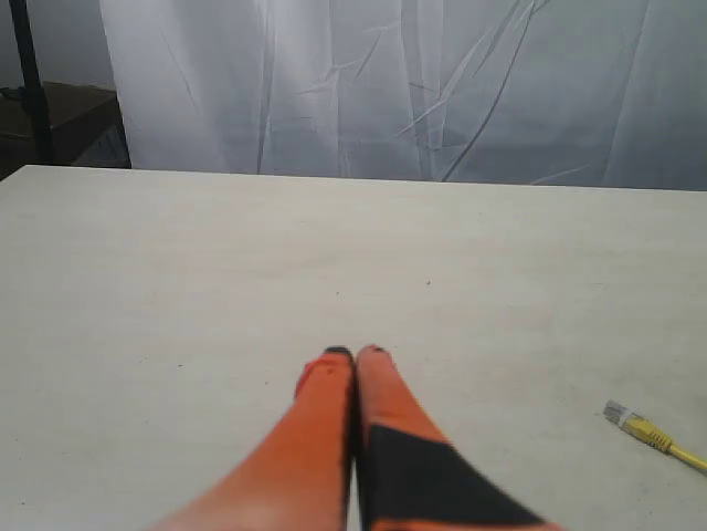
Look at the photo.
What's the approach-axis offset to the plug @ (621,415) from the fingertips in millimeters? Leave out the unit. 195
Estimate the sideways and vertical offset of the plug @ (621,415) from the gripper's line of sight. In millimeters, please. Leave out the unit. Positive means left and down. [-174, 160]
